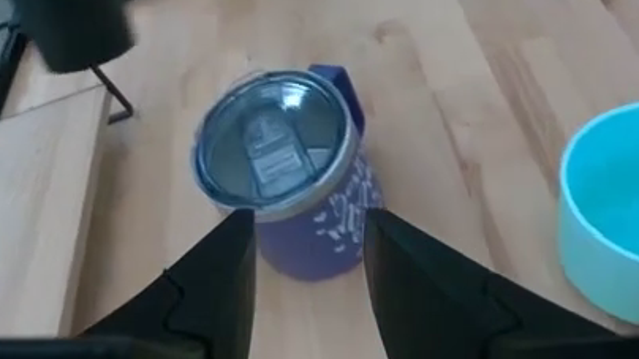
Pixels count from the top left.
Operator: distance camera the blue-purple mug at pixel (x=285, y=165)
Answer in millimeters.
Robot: It's 289 mm away.
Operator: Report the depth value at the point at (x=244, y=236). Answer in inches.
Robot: Estimated at 3.6 in.
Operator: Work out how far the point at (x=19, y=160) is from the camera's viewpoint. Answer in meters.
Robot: 0.454 m.
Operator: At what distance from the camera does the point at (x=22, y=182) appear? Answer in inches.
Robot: 17.2 in.
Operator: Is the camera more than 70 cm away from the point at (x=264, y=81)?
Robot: No
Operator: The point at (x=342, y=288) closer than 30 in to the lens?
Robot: Yes
